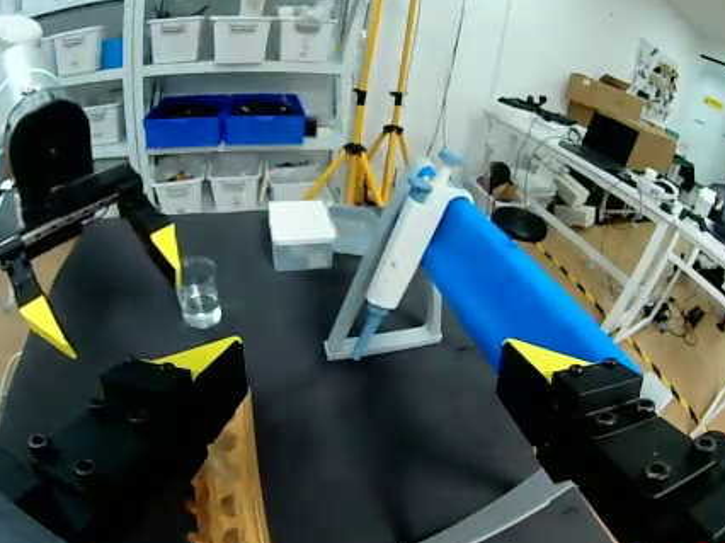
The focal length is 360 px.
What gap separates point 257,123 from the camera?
159.2cm

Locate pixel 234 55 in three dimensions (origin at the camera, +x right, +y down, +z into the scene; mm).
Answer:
(-614, -977, 1370)

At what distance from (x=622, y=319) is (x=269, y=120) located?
2.126 metres

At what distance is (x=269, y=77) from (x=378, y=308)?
2.167 metres

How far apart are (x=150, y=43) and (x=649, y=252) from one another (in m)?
2.631

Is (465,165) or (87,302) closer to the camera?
(87,302)

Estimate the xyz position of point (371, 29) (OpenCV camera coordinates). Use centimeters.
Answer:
(3.6, -111.9, 140.4)

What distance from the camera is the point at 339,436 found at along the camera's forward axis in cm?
37.9

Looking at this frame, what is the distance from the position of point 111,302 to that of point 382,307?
0.447m

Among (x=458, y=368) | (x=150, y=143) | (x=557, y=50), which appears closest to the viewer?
(x=458, y=368)

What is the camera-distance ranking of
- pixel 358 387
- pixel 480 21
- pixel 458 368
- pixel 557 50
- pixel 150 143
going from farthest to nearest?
pixel 557 50, pixel 480 21, pixel 150 143, pixel 458 368, pixel 358 387

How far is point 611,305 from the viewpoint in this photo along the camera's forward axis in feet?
5.920

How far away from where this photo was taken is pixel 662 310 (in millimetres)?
1673

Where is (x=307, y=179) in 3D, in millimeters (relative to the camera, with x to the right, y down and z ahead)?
(-348, -567, 2172)

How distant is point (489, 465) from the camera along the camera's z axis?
0.354 metres

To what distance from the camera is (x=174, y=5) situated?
1.433 metres

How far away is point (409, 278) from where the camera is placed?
0.309 metres

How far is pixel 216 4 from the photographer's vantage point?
4.938 ft

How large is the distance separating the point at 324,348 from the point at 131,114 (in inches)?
66.74

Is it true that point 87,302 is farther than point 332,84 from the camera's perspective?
No

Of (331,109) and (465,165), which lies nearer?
(331,109)

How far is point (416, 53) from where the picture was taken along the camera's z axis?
2104 mm

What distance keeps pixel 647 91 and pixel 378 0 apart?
3652mm
